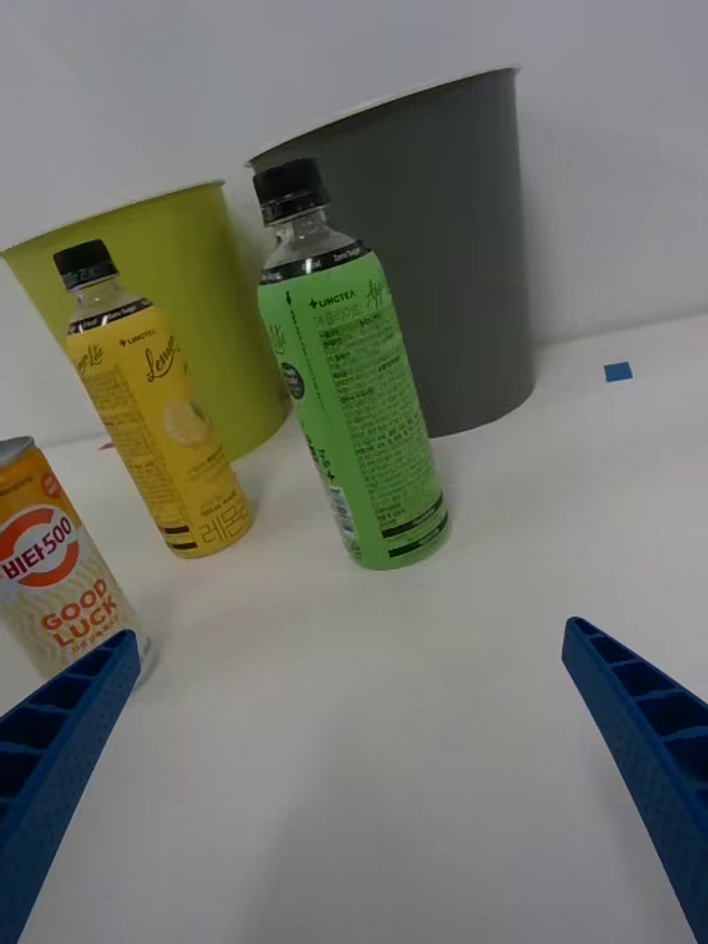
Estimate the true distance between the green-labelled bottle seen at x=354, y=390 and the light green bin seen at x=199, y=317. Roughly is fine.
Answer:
about 26 cm
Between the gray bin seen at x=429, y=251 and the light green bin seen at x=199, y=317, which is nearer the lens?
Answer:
the gray bin
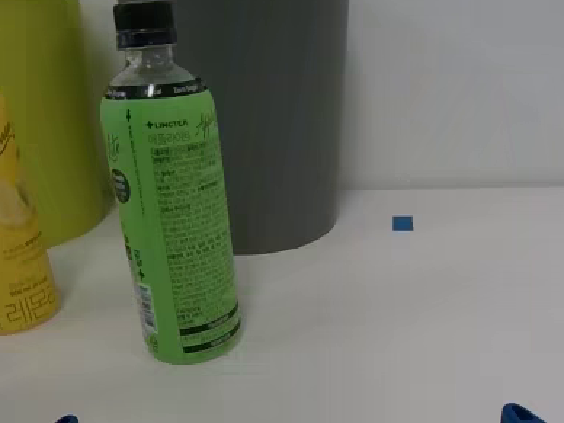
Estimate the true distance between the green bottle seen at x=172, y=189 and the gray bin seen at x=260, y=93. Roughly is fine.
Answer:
about 16 cm
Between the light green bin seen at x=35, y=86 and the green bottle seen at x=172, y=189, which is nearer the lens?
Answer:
the green bottle
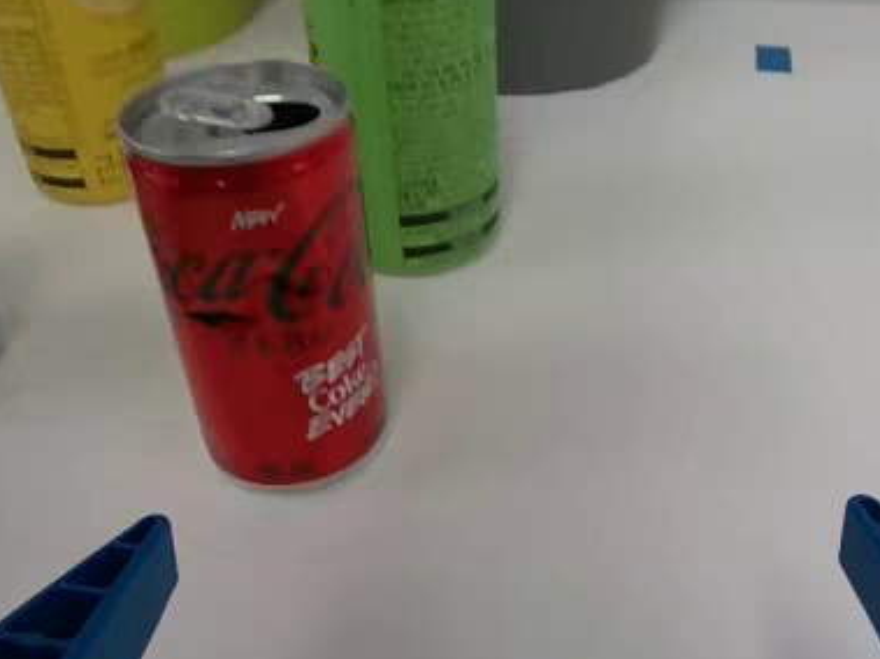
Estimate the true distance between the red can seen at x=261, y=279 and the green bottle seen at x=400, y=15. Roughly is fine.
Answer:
about 11 cm
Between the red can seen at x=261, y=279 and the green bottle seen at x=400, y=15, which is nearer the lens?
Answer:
the red can
